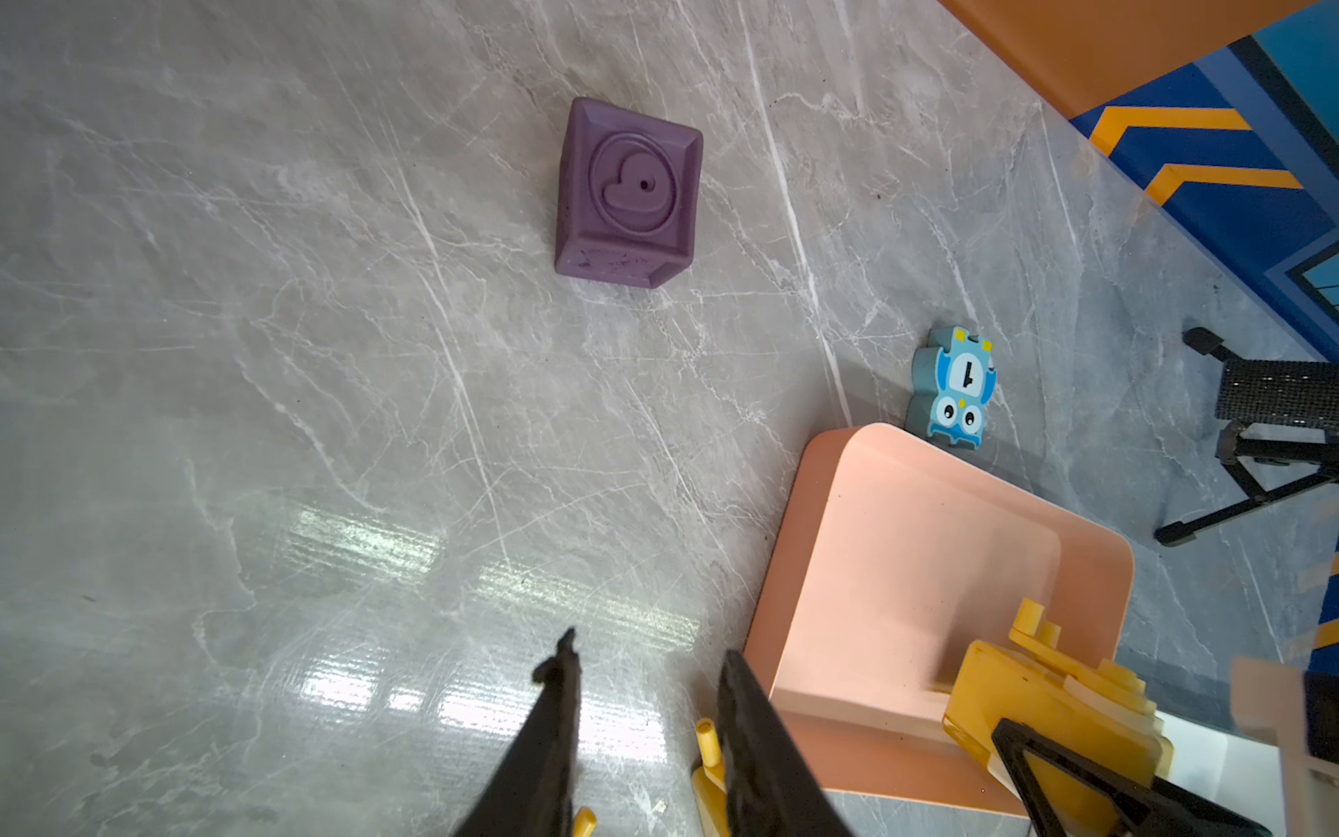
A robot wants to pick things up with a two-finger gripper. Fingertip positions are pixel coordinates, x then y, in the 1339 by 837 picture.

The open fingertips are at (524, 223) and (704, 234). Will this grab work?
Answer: Yes

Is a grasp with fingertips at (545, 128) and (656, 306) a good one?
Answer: Yes

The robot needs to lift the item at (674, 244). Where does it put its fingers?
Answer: [[527, 198], [702, 217]]

